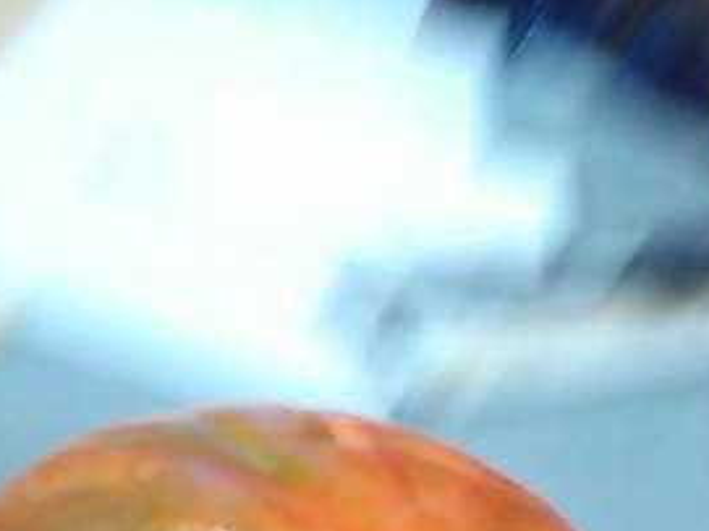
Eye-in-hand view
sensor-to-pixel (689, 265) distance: 372 mm
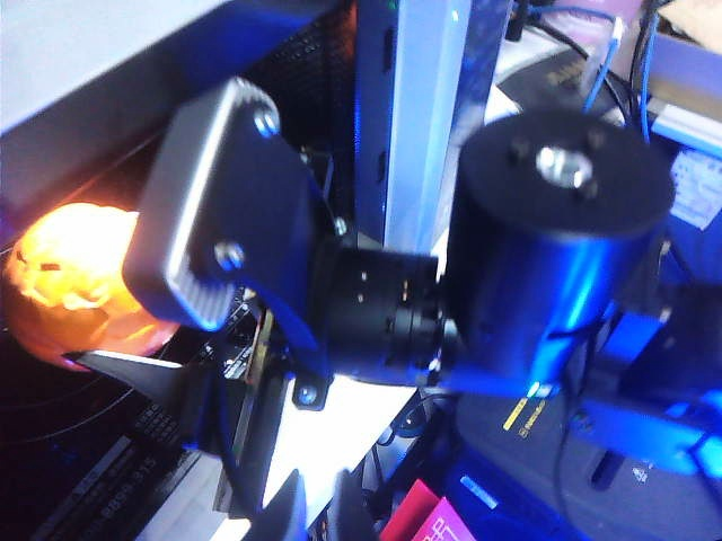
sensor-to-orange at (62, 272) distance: 208 mm
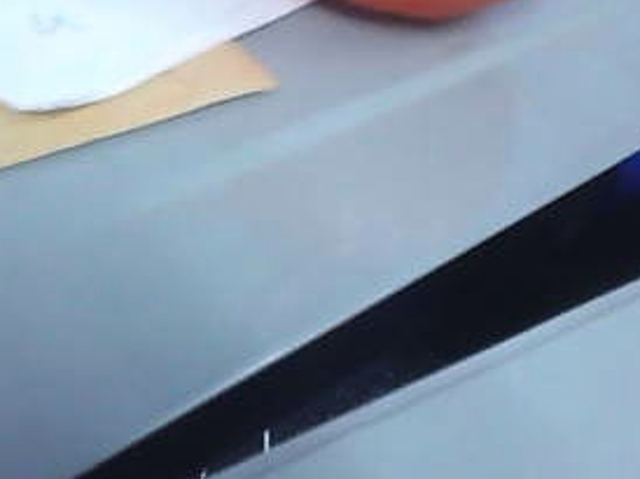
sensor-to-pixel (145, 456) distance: 142 mm
